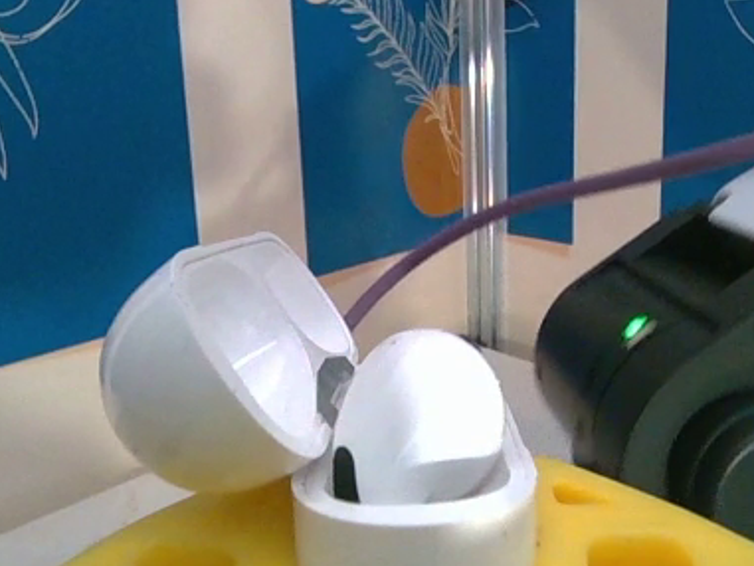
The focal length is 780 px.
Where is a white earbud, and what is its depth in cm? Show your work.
Pixel: (418, 430)
Edges: (337, 417), (505, 417)
Span in pixels = 505 - 337 = 168 px
Real span ≈ 1.5 cm
Depth = focal length × real span / span in pixels = 780 × 1.5 / 168 = 7.0 cm
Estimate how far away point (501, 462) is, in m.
0.067
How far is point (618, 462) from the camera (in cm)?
16.2
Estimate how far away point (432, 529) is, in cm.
5.6
